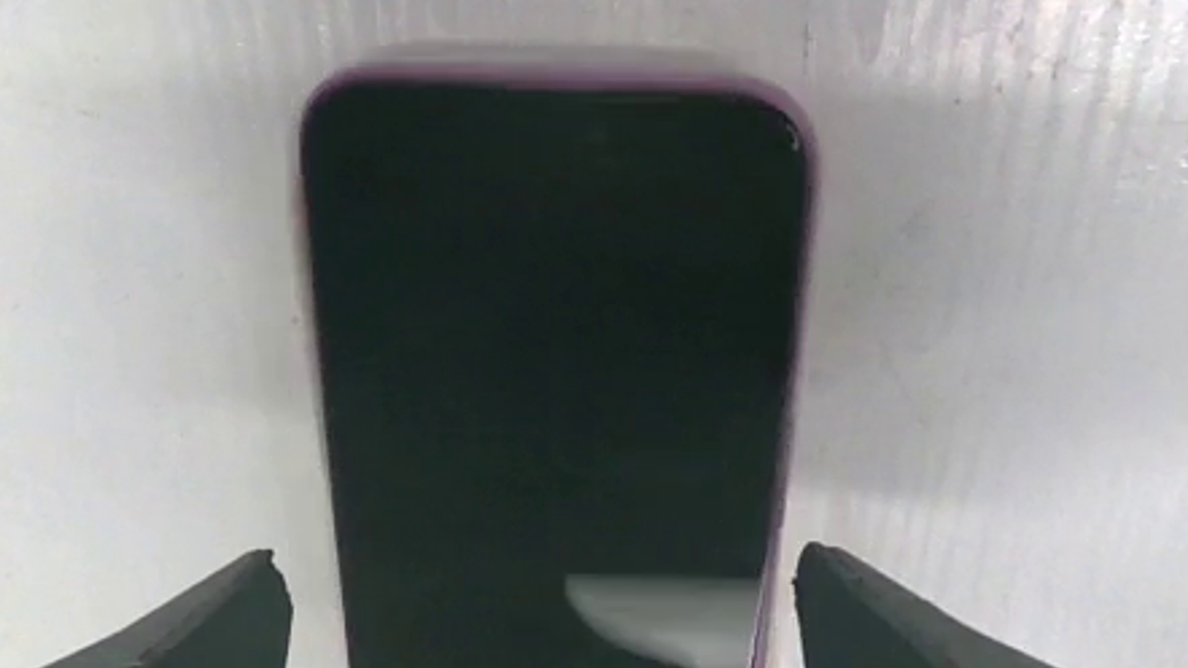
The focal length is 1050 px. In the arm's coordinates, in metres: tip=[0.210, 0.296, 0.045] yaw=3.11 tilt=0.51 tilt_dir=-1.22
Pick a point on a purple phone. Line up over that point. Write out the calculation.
Purple phone: at (558, 238)
Where the gripper would land: (566, 519)
Gap right in the picture ≈ -0.001 m
Gap up in the picture ≈ 0.045 m
Picture right, in the arm's axes = (cos(yaw), sin(yaw)) = (cos(3.11), sin(3.11)) = (-1.000, 0.032)
Picture up, in the arm's axes = (-sin(yaw), cos(yaw)) = (-0.032, -1.000)
Move = gap right × picture right + gap up × picture up = -0.001 × (-1.000, 0.032) + 0.045 × (-0.032, -1.000) = (0.000, -0.045) m
New position = tip + move = (0.210, 0.296) + (0.000, -0.045) = (0.210, 0.251) m
Length of the move = √(0.000² + (-0.045)²) = 0.045 m
Lined up to begin with (within 0.02 m)? 0.045 ≥ 0.02, so no
